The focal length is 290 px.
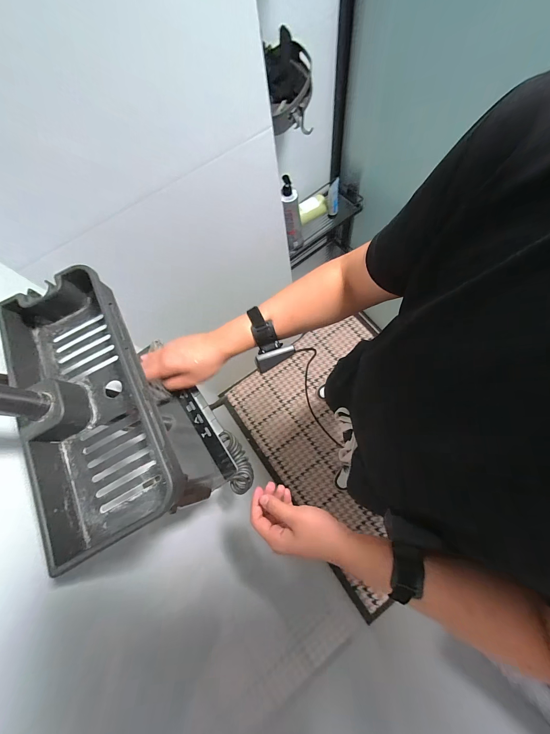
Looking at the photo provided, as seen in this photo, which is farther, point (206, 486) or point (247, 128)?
point (247, 128)

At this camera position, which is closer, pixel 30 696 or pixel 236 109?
pixel 30 696

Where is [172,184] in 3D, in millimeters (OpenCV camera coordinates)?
(-212, -386, 591)

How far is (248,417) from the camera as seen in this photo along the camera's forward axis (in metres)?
1.557

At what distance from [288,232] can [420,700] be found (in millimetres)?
1376

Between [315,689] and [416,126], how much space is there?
4.727 feet

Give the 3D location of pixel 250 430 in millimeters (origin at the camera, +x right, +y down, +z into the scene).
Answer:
(-121, 324, 1534)

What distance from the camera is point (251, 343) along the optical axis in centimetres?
46.4

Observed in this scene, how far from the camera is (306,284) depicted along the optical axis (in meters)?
0.435

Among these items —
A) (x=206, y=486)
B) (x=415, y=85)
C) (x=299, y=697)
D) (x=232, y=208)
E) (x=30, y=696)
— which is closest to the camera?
(x=30, y=696)

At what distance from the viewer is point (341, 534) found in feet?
1.293

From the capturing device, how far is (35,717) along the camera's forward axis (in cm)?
20.6

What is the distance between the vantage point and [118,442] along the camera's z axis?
30.1 centimetres

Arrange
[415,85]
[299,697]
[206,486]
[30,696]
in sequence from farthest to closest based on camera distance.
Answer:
[299,697]
[415,85]
[206,486]
[30,696]

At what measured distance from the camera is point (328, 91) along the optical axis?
974 mm

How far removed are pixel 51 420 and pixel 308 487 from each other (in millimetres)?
1311

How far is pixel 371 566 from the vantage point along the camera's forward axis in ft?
1.217

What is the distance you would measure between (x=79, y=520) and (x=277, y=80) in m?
0.883

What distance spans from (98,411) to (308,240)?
3.097 feet

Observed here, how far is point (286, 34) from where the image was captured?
2.038ft

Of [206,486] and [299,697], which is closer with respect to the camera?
[206,486]

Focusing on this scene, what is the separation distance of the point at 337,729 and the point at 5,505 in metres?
0.938

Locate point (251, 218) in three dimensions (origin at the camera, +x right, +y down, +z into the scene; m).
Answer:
(-0.059, -0.403, 0.751)
